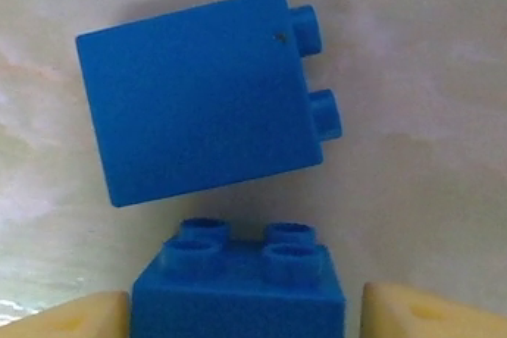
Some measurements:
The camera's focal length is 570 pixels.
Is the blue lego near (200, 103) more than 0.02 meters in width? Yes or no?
Yes
